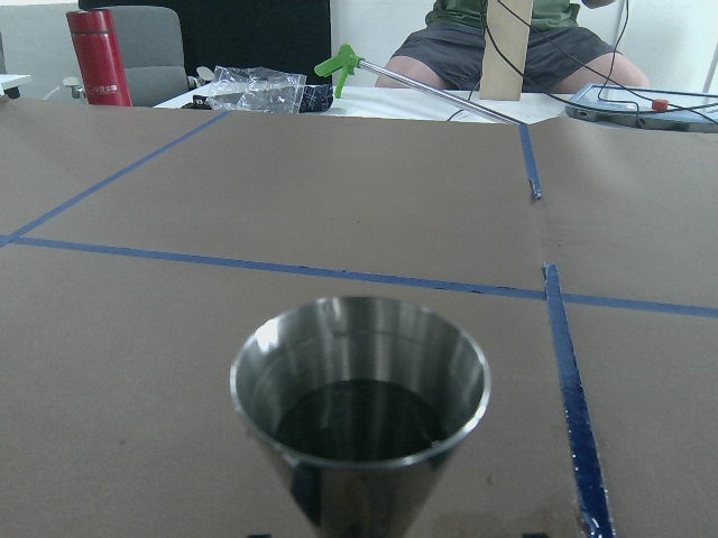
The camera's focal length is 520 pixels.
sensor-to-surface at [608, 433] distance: 0.232m.
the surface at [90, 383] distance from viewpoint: 0.265m.
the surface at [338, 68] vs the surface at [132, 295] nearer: The surface at [132, 295].
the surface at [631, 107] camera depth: 1.017m.
